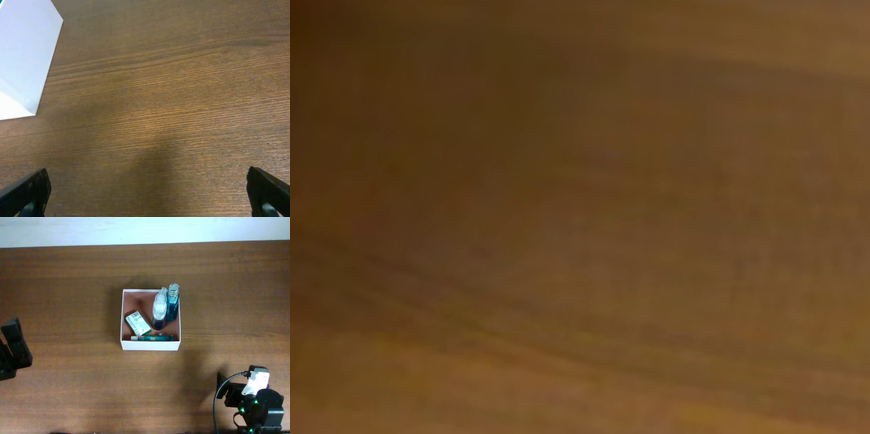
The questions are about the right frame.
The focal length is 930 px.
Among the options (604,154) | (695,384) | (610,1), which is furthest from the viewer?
(610,1)

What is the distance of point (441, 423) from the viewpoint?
63.1 cm

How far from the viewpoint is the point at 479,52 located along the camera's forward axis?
2.544ft

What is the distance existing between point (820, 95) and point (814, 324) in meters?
0.190

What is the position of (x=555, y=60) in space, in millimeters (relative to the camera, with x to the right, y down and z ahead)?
(-18, -128, 758)

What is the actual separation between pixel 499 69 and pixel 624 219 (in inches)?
7.03

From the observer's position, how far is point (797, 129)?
690 mm

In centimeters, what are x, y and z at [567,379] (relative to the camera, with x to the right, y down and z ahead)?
(-0.6, 10.5, 63.1)

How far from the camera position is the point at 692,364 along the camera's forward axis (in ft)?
2.031

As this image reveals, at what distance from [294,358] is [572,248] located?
0.200 m

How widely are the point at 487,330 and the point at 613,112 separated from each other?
0.193 m

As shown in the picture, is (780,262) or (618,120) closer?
(780,262)

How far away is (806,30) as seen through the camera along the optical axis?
73.2 cm

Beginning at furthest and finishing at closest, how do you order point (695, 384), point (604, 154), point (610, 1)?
point (610, 1)
point (604, 154)
point (695, 384)

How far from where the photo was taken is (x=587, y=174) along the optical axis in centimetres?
70.2

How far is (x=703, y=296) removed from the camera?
25.21 inches

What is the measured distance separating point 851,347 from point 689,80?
24.9 cm

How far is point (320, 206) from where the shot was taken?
0.728 m

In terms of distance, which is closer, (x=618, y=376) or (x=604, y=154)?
(x=618, y=376)

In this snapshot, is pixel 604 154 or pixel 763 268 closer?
pixel 763 268

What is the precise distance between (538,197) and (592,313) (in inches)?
4.08

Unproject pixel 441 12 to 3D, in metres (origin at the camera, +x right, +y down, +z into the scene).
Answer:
(-0.116, -0.176, 0.803)

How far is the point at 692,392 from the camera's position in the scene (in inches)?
24.02
